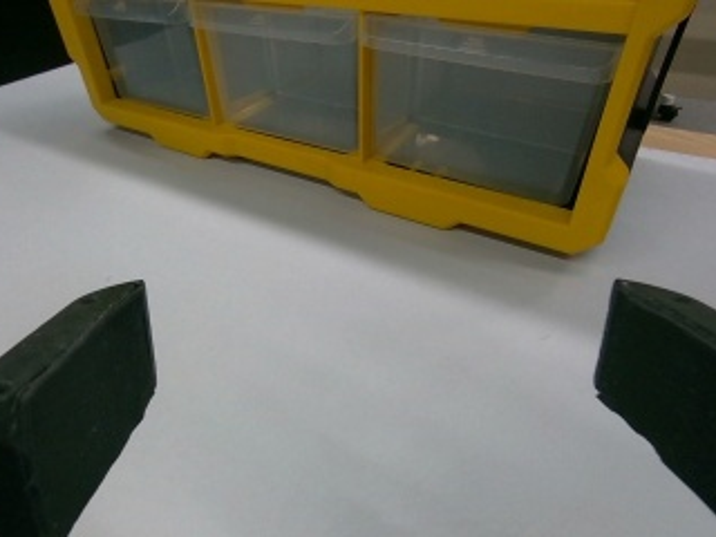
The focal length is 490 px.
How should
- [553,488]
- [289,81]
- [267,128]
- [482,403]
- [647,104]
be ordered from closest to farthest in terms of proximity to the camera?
[553,488], [482,403], [647,104], [289,81], [267,128]

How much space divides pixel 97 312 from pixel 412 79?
216mm

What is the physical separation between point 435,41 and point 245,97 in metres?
0.145

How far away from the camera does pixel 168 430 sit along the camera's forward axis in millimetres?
178

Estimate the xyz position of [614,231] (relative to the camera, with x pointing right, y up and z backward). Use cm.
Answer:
(14.0, 2.0, -27.2)

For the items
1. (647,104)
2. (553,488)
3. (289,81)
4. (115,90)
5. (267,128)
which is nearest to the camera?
(553,488)

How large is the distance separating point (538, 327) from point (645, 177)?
0.168 metres

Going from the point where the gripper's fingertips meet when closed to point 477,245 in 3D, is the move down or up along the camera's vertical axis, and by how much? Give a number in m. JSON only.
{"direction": "up", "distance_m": 0.021}

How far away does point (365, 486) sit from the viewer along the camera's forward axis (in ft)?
0.531

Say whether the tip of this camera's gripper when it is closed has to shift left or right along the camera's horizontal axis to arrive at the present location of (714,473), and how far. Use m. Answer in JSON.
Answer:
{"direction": "right", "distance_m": 0.051}

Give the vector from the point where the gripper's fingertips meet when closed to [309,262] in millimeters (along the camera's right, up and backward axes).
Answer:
(-28, 11, -142)

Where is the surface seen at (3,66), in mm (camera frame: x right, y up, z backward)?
(-745, 426, -973)

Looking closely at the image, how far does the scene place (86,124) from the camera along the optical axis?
410 mm

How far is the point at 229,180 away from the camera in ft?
1.071

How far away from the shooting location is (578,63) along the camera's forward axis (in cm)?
20.1

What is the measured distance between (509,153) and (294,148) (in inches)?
5.22

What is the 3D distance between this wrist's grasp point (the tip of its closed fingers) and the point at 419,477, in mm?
83

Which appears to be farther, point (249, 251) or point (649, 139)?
point (649, 139)

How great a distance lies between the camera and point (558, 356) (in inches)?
8.03

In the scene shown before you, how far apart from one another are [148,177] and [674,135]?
0.418m

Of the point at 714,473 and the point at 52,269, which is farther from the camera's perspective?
the point at 52,269

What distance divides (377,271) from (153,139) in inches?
9.59

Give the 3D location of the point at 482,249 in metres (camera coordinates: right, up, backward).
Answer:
(0.065, 0.010, -0.261)

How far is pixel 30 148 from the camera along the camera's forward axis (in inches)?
14.77

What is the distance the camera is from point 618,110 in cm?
20.4

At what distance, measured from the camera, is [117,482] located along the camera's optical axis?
0.533ft

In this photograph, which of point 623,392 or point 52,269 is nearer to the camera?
point 623,392
